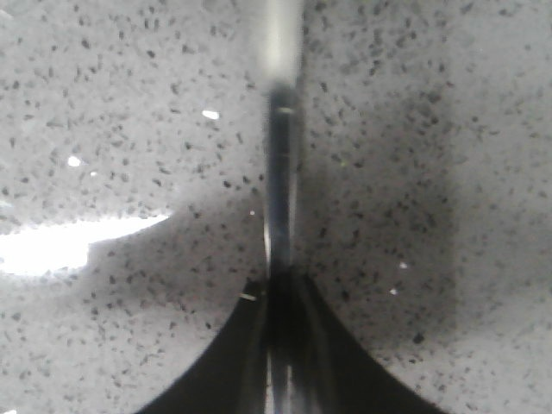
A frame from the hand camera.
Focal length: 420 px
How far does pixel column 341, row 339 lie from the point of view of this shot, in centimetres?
The camera is 8.3 cm from pixel column 341, row 339.
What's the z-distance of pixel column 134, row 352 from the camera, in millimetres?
126 mm or so.
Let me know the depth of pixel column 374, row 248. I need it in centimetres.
It's about 12.3 cm away.
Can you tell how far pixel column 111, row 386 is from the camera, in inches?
5.0 in.
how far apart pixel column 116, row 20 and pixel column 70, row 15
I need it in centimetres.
Close to 1.1 cm.
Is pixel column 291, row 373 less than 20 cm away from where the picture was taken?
yes
